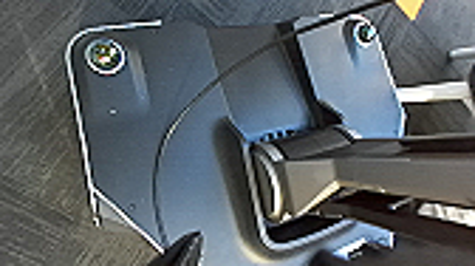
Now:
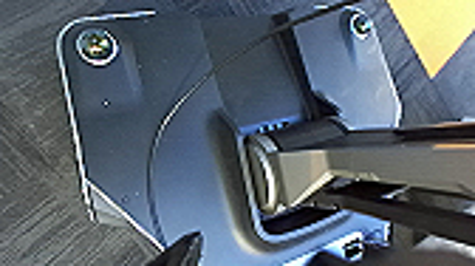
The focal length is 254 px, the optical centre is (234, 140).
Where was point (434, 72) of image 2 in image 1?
[413, 14]
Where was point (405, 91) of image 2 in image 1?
[391, 42]
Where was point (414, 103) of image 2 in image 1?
[401, 51]
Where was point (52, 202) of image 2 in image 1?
[89, 254]
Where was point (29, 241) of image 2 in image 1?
out of view
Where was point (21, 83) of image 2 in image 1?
[21, 154]
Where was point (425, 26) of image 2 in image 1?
out of view
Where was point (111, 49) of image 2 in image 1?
moved
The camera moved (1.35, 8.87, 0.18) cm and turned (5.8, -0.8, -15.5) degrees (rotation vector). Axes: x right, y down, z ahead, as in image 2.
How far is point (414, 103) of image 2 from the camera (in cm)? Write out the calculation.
Same point in image 1: (401, 51)
Lens distortion: small
Corrected for the turn = (401, 51) rotated by (-5.8, 0.8, 15.5) degrees = (417, 125)
Parallax in y = 125 - 103 = 22 px
Pixels from centre = 125 - 140 = -15 px
Depth = (focal length * move down - pixels from centre * move ahead) / parallax = (254 * 8.87 - (-15) * 0.18) / 22 = (2252.98 - (-2.7)) / 22 = 2255.68 / 22 = 102.5 cm
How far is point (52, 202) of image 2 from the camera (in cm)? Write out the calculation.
Same point in image 1: (89, 254)
Lens distortion: small
Corrected for the turn = (89, 254) rotated by (-5.8, 0.8, 15.5) degrees = (58, 240)
Parallax in y = 240 - 202 = 38 px
Pixels from centre = 240 - 140 = 100 px
Depth = (focal length * move down - pixels from centre * move ahead) / parallax = (254 * 8.87 - 100 * 0.18) / 38 = (2252.98 - 18) / 38 = 2234.98 / 38 = 58.8 cm
